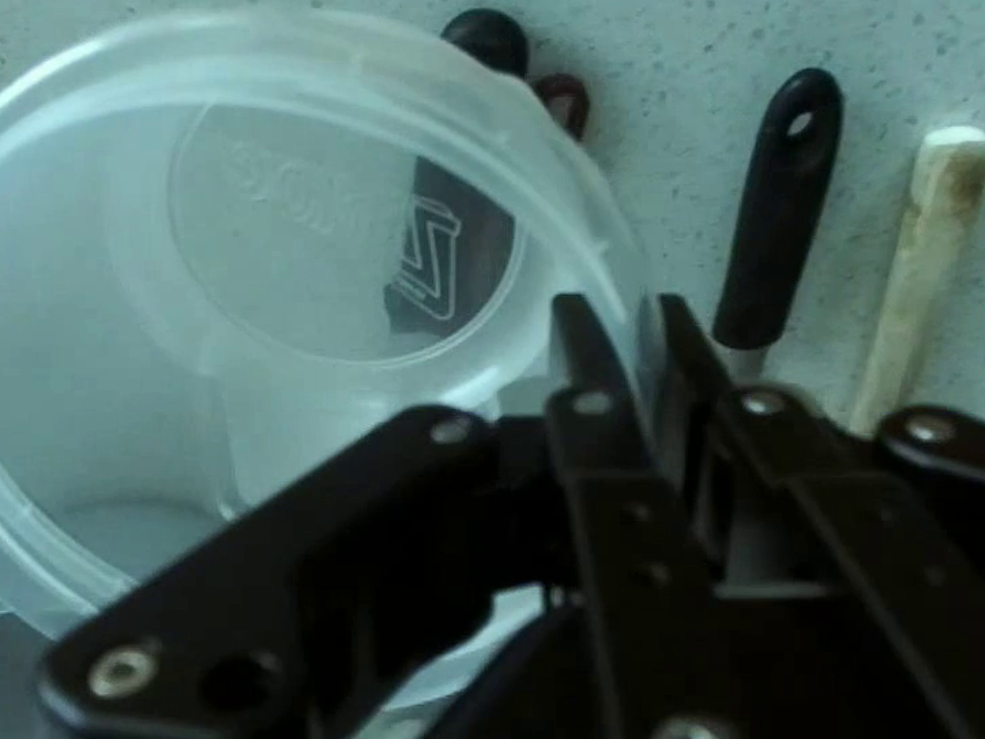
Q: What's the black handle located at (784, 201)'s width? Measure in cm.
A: approx. 2.7 centimeters
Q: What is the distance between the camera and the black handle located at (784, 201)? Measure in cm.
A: approx. 32.9 centimeters
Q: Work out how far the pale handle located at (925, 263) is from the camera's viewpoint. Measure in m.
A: approx. 0.354 meters
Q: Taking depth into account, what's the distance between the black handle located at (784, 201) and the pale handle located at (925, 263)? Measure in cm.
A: approx. 6.7 centimeters
